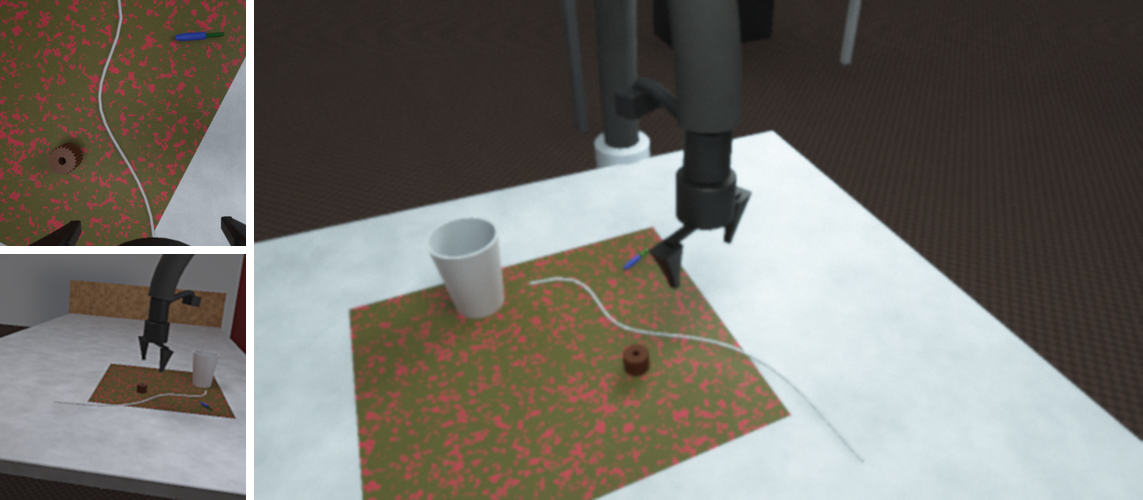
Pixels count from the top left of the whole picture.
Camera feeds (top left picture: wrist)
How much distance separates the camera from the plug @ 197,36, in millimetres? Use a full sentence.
The plug @ 197,36 has a depth from the camera of 220 mm.

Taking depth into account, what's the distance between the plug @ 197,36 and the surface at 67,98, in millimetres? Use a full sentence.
Measured in 3D, the distance from the plug @ 197,36 to the surface at 67,98 is 143 mm.

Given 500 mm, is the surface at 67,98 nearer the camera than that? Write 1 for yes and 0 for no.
1

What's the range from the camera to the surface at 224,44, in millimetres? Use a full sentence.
The camera is separated from the surface at 224,44 by 224 mm.

